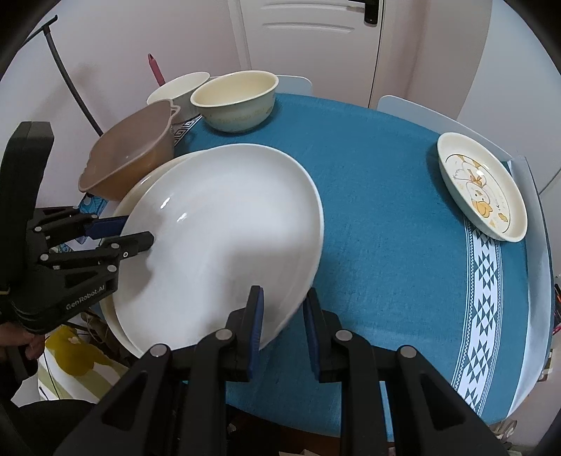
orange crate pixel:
No orange crate in view
the surface at [335, 248] camera distance:
17.4 cm
blue tablecloth position in the image:
[379, 218]
